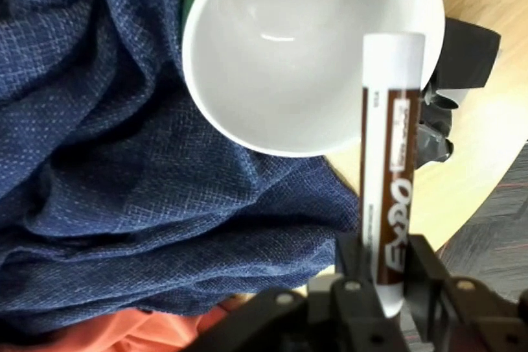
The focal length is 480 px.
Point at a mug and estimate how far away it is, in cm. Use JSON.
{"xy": [273, 30], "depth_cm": 27.2}
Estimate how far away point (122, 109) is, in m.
0.262
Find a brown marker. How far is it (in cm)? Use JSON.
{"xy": [394, 51], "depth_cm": 13.4}
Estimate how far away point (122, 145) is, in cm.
28.8
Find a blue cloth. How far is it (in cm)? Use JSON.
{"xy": [74, 207], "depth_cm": 27.8}
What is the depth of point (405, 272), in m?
0.164
